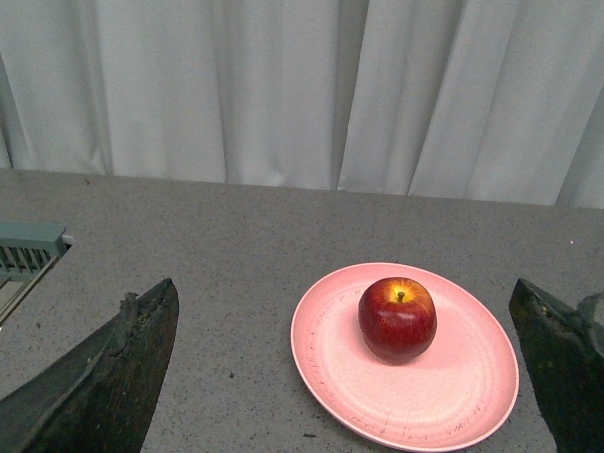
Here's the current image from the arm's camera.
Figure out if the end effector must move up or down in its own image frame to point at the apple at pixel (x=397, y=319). Down.
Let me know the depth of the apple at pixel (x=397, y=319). 37.3 cm.
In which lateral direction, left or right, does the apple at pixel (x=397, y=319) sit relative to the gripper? Right.
